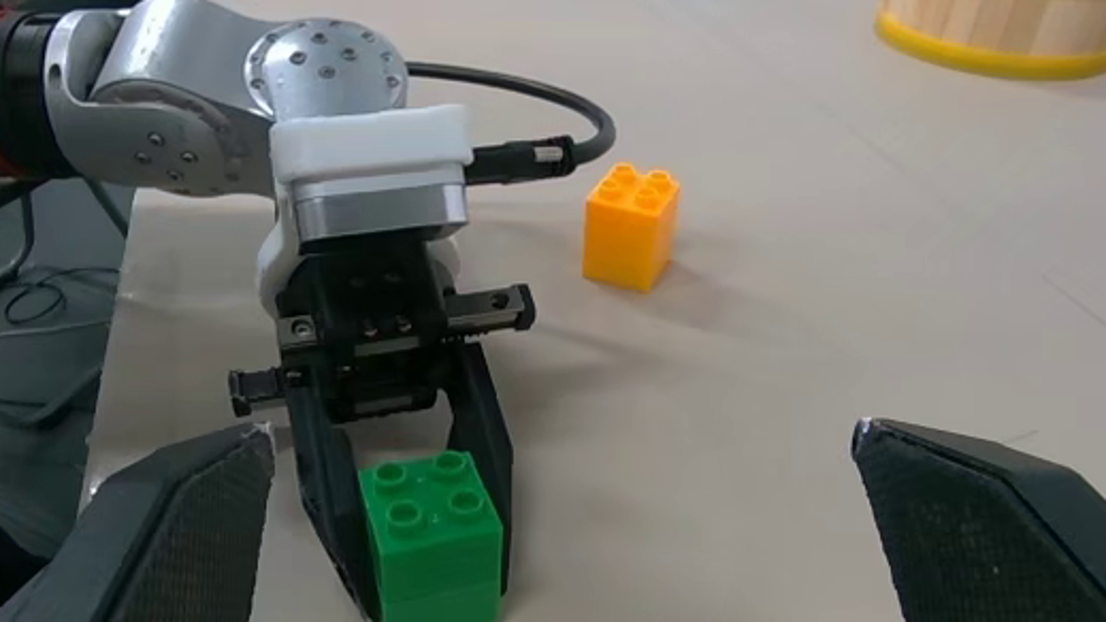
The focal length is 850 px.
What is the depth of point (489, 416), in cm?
24.4
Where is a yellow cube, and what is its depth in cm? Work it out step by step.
Pixel: (631, 207)
Endpoints: (620, 285), (637, 174)
Size in pixels = √((637 − 620)² + (285 − 174)²) = 112 px
Actual size ≈ 4.5 cm
Distance from the camera = focal length × actual size ÷ size in pixels = 850 × 4.5 ÷ 112 = 34.2 cm
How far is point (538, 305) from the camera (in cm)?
33.5
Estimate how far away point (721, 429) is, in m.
0.279
